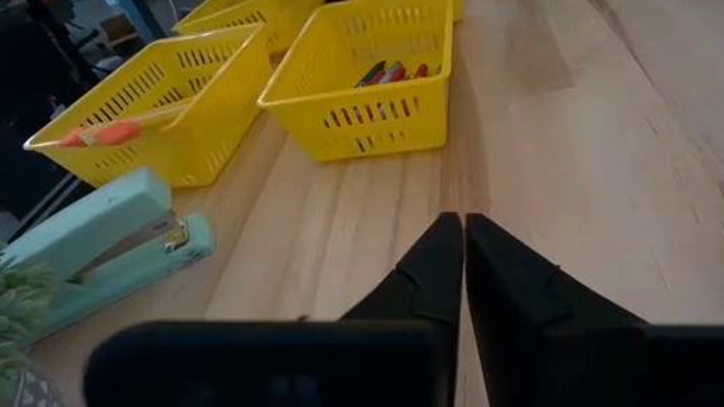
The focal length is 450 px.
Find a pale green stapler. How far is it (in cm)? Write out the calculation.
Position in the image: (113, 241)
Edge pixels: (80, 199), (129, 295)
Apparent span = sqrt((129 - 80)^2 + (295 - 199)^2) = 108 px
Real span ≈ 5.6 cm
Distance = focal length * real span / apparent span = 450 * 5.6 / 108 = 23.3 cm
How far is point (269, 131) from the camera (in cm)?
34.3
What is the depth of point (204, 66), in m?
0.395
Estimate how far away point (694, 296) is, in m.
0.180
